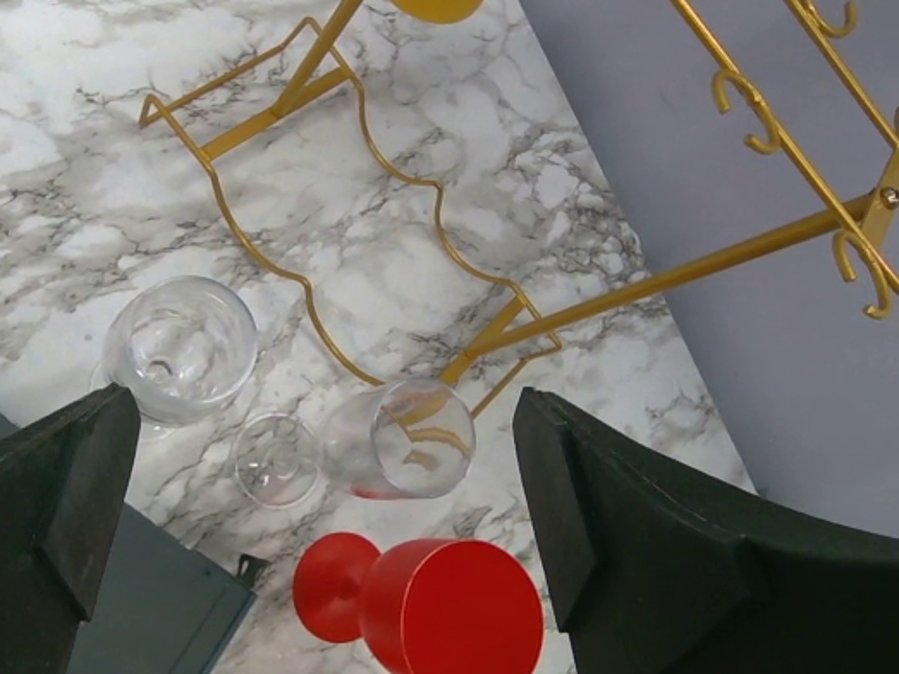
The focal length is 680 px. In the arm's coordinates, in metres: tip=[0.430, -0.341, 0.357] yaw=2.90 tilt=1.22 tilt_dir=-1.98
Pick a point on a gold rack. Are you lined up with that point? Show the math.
Gold rack: at (858, 222)
Spot straight below the gripper: (129, 490)
Error right in the image ≈ 0.233 m
Error up in the image ≈ 0.094 m
Image right, in the arm's axes = (cos(yaw), sin(yaw)) = (cos(2.90), sin(2.90)) = (-0.971, 0.239)
Image up, in the arm's axes = (-sin(yaw), cos(yaw)) = (-0.239, -0.971)
Move = error right × image right + error up × image up = 0.233 × (-0.971, 0.239) + 0.094 × (-0.239, -0.971) = (-0.249, -0.036) m
Target = tip + move = (0.430, -0.341) + (-0.249, -0.036) = (0.181, -0.377) m
Distance to move = √((-0.249)² + (-0.036)²) = 0.252 m
Lined up (within 0.02 m)? 0.252 ≥ 0.02, so no
